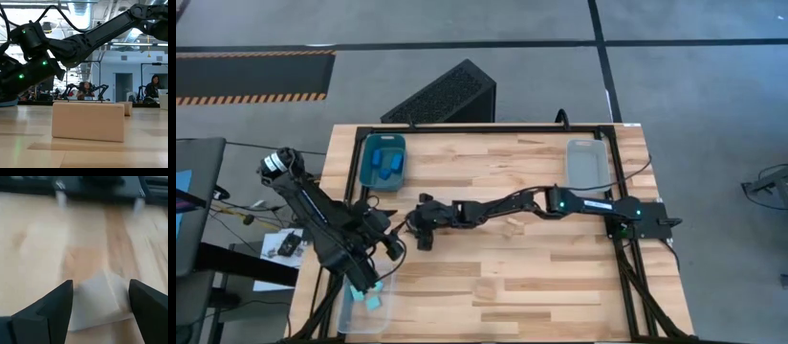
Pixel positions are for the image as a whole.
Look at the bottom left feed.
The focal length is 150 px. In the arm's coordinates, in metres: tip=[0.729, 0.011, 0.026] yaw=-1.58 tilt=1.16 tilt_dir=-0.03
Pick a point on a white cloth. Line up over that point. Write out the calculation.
White cloth: pixel (96, 298)
Where the gripper would land: (101, 288)
Error right in the image: about -0.003 m
Error up in the image: about -0.005 m
Image right, in the arm's axes = (cos(yaw), sin(yaw)) = (cos(-1.58), sin(-1.58)) = (-0.009, -1.000)
Image up, in the arm's axes = (-sin(yaw), cos(yaw)) = (1.000, -0.009)
Move = error right * image right + error up * image up = -0.003 * (-0.009, -1.000) + (-0.005) * (1.000, -0.009) = (-0.005, 0.003) m
Target = tip + move = (0.729, 0.011) + (-0.005, 0.003) = (0.724, 0.014) m
Distance to move = sqrt((-0.005)^2 + 0.003^2) = 0.006 m
Lined up before the move (within 0.02 m)? 0.006 < 0.02, so yes
